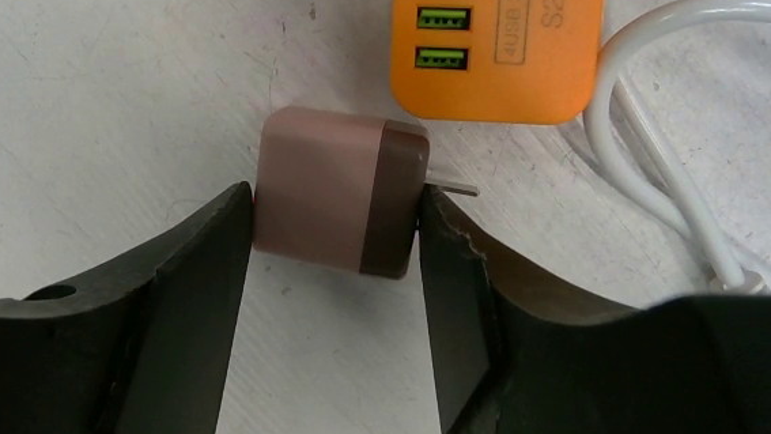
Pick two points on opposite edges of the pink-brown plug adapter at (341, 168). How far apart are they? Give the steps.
Physical size ≈ 4.1 cm
Edge pixels: (326, 263), (351, 115)
Size in pixels = sqrt((351 - 326)^2 + (263 - 115)^2) = 150 px
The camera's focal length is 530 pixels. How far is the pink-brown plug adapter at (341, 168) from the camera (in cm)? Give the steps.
Depth = focal length * physical size / size in pixels = 530 * 4.1 / 150 = 14.5 cm
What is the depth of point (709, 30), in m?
0.149
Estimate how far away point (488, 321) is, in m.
0.069
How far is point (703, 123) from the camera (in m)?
0.154
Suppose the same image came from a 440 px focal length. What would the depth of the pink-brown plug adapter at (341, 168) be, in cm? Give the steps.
Depth = focal length * physical size / size in pixels = 440 * 4.1 / 150 = 12.0 cm
